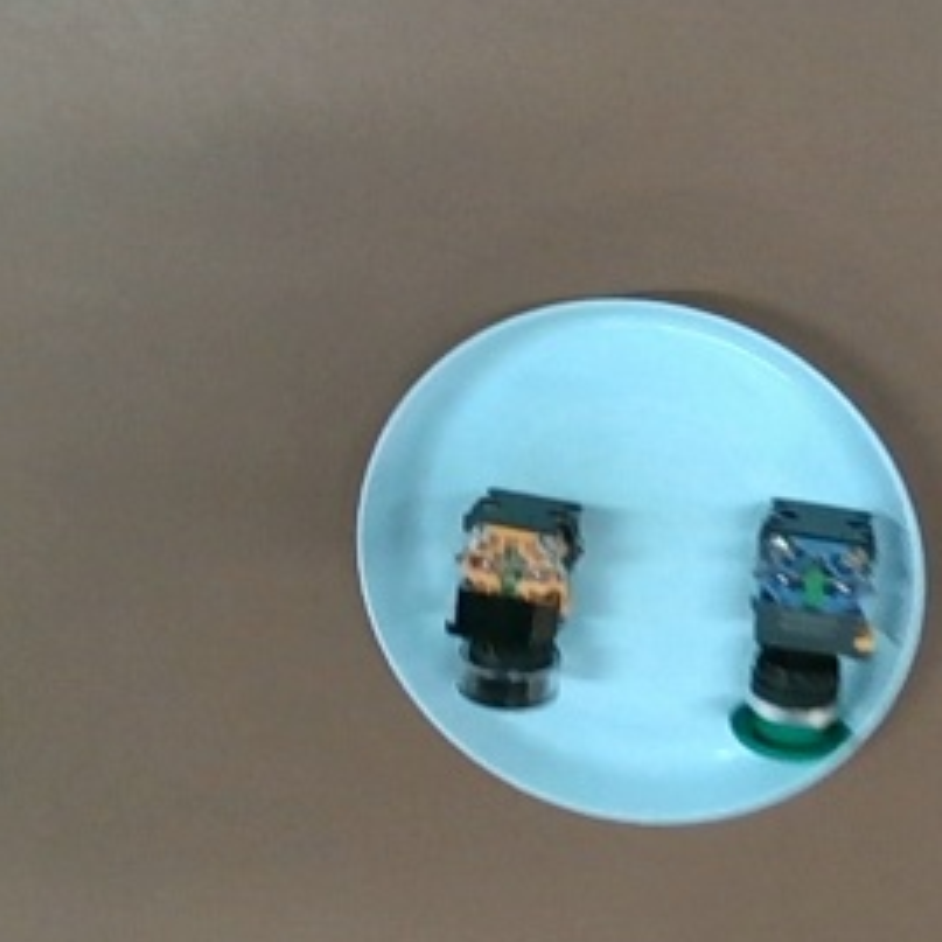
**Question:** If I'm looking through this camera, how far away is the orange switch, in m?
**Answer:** 0.435

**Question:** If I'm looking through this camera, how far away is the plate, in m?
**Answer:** 0.430

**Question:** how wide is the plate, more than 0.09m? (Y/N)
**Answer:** Y

